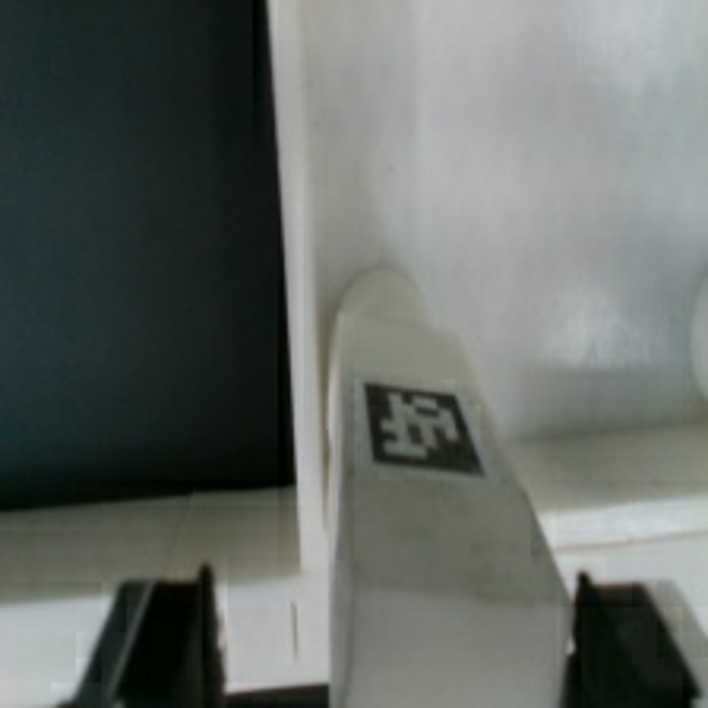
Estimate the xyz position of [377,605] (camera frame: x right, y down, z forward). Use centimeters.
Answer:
(0.3, 2.0, 6.7)

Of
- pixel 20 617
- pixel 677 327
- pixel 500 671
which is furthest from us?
pixel 677 327

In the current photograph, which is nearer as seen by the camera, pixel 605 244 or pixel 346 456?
pixel 346 456

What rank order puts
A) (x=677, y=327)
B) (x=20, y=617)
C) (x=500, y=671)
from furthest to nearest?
(x=677, y=327)
(x=20, y=617)
(x=500, y=671)

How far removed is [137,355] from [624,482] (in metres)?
0.146

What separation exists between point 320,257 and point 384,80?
0.109 ft

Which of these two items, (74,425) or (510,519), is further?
(74,425)

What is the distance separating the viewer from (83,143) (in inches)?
5.42

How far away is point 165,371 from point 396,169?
3.05 inches

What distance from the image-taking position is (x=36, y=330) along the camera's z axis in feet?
0.483

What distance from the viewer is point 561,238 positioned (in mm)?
150

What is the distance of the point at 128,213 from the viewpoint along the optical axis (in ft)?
0.466

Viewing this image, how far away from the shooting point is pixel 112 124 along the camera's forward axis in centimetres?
13.7

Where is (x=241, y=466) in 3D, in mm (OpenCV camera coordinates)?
(-38, 21, 160)

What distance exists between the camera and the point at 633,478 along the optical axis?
147 mm

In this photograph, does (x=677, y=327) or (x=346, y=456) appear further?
(x=677, y=327)

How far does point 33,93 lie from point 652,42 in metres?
0.170

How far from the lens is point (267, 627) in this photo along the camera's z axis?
143 mm

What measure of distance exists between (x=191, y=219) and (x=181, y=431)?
0.038m

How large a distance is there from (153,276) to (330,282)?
52 mm

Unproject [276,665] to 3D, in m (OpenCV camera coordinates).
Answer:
(-0.024, 0.052, 0.145)

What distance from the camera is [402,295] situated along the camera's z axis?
0.143 meters

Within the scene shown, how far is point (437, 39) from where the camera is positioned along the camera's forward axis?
137 mm
